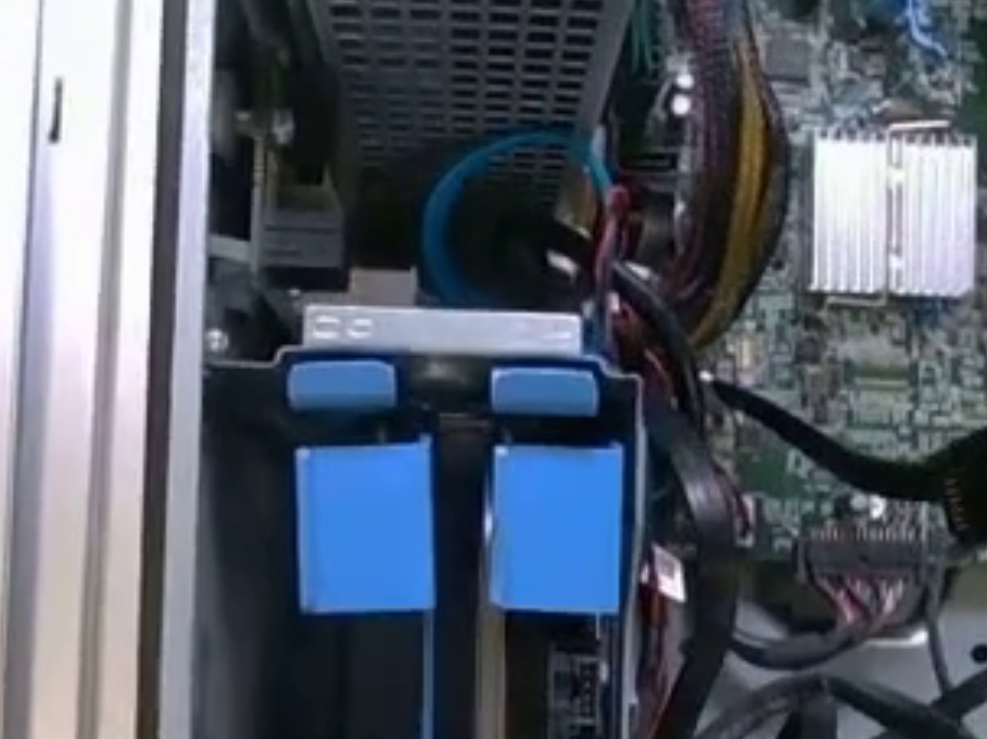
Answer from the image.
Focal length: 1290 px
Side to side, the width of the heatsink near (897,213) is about 4.3 centimetres.
